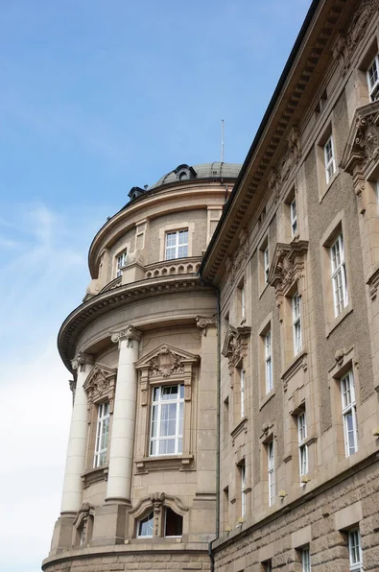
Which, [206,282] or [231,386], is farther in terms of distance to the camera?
[206,282]

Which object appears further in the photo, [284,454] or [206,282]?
[206,282]

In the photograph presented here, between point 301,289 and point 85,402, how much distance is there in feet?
61.4

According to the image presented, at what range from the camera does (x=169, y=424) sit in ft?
108

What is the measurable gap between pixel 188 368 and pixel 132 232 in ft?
31.6

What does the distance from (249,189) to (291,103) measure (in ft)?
16.0

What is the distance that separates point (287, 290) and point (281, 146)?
5284 mm

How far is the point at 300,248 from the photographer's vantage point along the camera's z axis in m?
21.5

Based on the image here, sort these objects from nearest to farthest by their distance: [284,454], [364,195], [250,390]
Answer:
[364,195], [284,454], [250,390]

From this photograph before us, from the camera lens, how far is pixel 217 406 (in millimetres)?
31829

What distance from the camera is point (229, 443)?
28.7m

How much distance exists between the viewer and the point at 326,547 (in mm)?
16940

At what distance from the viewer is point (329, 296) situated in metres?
19.3

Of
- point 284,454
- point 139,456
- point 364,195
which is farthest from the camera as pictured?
point 139,456

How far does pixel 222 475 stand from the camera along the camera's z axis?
29.6 meters

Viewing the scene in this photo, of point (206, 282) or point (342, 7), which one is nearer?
point (342, 7)

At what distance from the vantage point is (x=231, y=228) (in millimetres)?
29689

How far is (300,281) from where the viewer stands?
70.0 ft

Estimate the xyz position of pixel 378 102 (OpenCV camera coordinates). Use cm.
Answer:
(432, -420, 1660)

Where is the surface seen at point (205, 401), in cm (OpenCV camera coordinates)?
(72, 510, 3200)

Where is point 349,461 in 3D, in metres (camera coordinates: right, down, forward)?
(3.50, 3.82, 15.82)

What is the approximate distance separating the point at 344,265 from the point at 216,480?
1481cm

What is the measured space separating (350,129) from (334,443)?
7.66 metres
